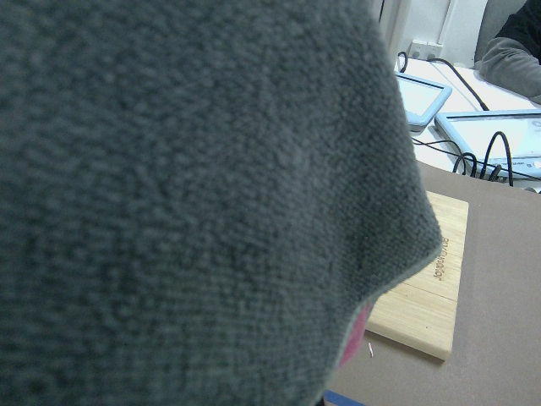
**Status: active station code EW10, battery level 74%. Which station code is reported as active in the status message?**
Station code EW10.

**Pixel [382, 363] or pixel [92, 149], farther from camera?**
pixel [382, 363]

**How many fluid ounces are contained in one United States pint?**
One United States pint contains 16 United States fluid ounces.

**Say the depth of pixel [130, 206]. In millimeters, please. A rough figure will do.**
84

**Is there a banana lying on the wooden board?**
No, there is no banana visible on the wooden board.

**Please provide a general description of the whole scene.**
A grey, fuzzy piece of fabric fills much of the view on the left, close to the camera. Behind it, a light wooden board lies on a brownish-grey surface, with a small pink item partly hidden by the fabric. In the background, there are pale panels with blue edges, dark cables and what appears to be part of a person in grey clothing.

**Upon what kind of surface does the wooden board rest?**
It rests on a flat, brownish-grey tabletop.

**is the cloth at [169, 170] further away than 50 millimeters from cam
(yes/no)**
Yes

